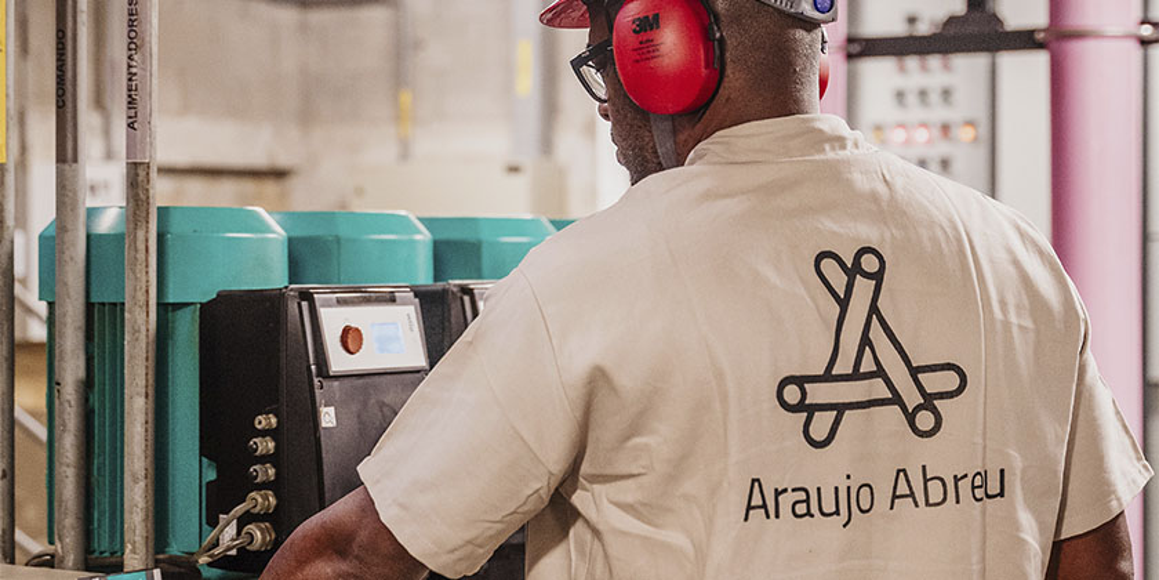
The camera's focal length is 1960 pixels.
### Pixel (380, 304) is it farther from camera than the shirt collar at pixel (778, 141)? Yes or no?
yes

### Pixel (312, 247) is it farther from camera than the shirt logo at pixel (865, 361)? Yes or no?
yes

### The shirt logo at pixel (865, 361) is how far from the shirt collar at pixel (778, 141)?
approximately 218 mm

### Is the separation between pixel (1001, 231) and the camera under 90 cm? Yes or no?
no

